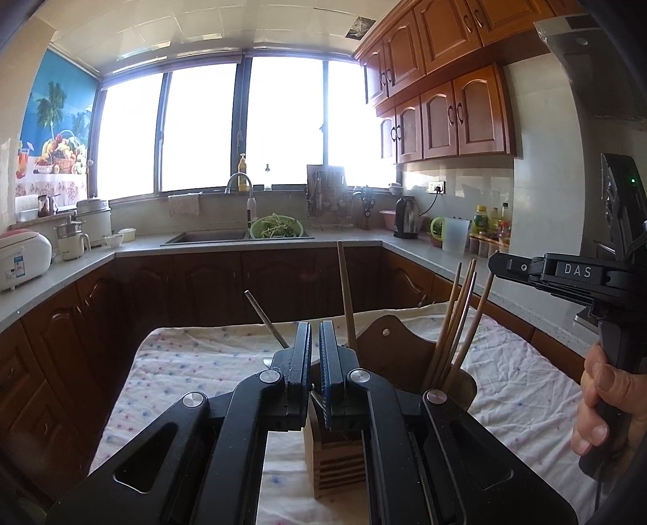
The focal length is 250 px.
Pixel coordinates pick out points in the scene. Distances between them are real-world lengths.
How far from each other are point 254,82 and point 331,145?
2.719 ft

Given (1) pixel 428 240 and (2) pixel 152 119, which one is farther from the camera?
(2) pixel 152 119

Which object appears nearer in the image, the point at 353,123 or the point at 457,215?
the point at 457,215

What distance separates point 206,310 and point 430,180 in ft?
5.482

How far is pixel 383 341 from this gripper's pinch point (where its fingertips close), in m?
0.097

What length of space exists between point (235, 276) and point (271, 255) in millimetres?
202

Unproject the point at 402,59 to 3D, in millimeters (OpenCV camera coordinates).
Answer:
(529, -1186, 999)

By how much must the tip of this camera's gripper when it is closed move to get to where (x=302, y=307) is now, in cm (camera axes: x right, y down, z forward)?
(-4.4, 18.4, 115.0)

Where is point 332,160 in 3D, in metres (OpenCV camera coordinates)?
(0.165, -0.813, 1.820)

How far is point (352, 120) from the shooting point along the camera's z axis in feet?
5.787

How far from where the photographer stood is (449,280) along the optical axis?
0.758 m

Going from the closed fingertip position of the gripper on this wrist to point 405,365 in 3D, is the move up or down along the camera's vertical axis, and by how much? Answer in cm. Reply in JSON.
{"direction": "down", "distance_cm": 5.8}

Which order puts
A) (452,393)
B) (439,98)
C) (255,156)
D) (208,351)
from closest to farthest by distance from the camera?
(452,393) → (208,351) → (439,98) → (255,156)

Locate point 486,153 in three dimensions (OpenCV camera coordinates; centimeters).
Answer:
(72.8, -46.5, 77.0)

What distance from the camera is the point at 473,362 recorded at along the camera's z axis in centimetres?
37.0

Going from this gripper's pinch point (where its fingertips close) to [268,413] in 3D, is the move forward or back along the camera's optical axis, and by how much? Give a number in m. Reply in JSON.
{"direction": "back", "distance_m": 0.064}

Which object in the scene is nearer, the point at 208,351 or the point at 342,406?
the point at 342,406

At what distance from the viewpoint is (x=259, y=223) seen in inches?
56.19

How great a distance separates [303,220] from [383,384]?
1642mm

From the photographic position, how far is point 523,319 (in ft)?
1.467

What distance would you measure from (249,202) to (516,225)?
56.12 inches

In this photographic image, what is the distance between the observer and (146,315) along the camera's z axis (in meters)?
1.114

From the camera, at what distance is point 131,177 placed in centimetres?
152.5

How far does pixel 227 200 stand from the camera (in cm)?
155.7

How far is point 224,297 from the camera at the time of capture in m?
1.184

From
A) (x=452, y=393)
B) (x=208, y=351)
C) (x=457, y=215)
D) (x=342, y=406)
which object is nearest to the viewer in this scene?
(x=342, y=406)

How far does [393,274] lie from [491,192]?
0.717 m
